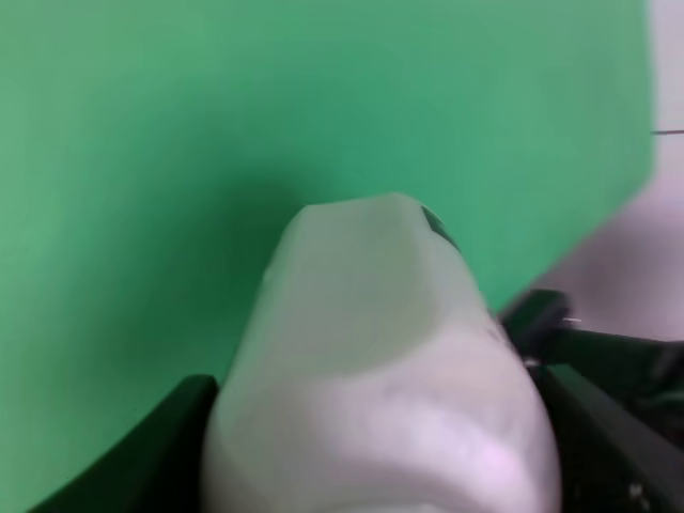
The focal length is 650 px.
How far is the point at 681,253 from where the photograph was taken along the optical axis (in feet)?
1.971

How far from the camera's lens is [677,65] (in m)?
0.558

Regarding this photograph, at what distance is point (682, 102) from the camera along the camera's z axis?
0.561 m
